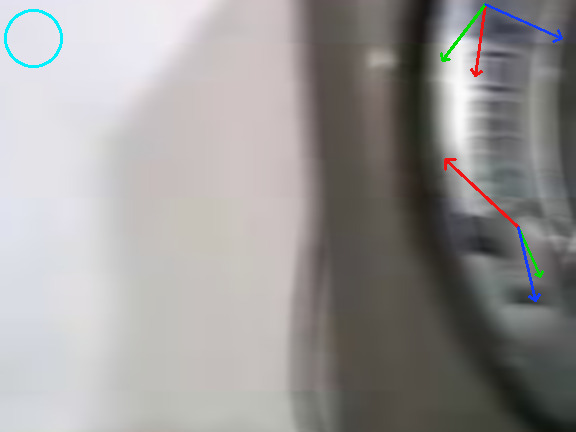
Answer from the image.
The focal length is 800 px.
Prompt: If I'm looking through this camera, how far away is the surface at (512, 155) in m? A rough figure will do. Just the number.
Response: 0.5

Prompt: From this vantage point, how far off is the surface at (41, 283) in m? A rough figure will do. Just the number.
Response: 1.2

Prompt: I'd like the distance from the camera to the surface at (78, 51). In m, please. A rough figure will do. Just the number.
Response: 1.2

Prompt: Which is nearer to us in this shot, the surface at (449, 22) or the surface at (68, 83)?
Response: surface at (449, 22)

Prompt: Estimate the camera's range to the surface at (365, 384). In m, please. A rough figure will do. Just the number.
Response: 0.5

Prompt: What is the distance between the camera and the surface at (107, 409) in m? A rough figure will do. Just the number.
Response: 1.2

